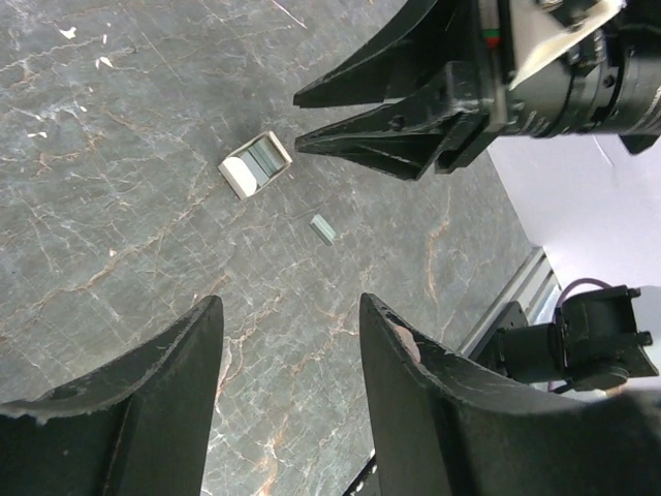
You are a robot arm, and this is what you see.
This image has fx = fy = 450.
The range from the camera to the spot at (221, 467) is two hundred fifty-two millimetres.
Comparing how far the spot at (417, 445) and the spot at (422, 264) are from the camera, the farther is the spot at (422, 264).
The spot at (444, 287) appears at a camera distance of four hundred ninety-nine millimetres.
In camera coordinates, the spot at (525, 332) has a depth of five hundred nine millimetres.
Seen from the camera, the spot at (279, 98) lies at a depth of three hundred ninety millimetres.
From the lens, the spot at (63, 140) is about two hundred forty millimetres away.
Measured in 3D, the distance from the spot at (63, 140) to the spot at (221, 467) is two hundred eight millimetres.
